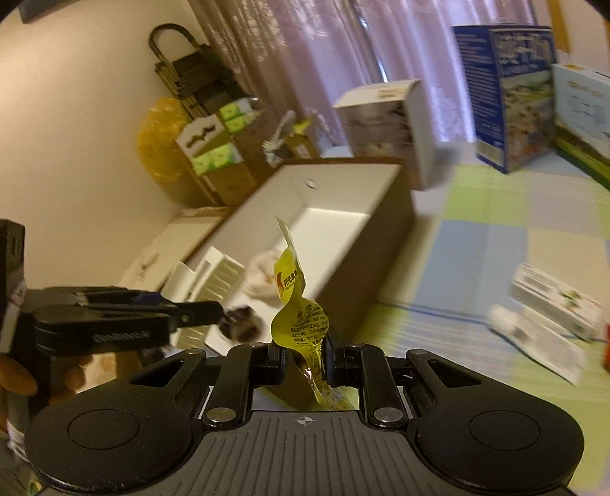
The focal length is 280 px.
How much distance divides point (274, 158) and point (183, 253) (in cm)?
62.5

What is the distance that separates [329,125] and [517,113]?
144.6 centimetres

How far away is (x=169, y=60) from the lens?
4.426 ft

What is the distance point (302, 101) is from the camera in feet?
5.21

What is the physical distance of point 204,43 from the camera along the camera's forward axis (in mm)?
1481

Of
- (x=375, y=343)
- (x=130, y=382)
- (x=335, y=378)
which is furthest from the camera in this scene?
(x=375, y=343)

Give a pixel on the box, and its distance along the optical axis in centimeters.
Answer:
[381, 237], 33.7 centimeters

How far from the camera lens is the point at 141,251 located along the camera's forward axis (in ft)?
5.08

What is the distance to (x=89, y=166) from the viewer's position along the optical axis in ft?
3.86

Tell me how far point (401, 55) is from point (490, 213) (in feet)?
3.96

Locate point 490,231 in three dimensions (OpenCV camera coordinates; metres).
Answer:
(0.278, -0.049, 0.361)

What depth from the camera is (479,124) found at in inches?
16.60

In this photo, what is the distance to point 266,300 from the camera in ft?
1.46

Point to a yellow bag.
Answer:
[159, 141]

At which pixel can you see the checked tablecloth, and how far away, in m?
[476, 267], 0.334 m

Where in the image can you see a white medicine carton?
(556,301)

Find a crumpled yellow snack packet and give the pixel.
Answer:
(295, 298)

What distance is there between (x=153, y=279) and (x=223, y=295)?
126.2 cm

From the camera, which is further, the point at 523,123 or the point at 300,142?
the point at 300,142

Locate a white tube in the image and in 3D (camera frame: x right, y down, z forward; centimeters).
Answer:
(533, 340), at (24.7, 8.2, 22.6)

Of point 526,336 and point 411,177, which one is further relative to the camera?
point 411,177

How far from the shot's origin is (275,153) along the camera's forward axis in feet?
3.86

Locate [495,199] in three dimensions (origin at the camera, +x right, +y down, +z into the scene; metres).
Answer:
(0.322, -0.109, 0.397)
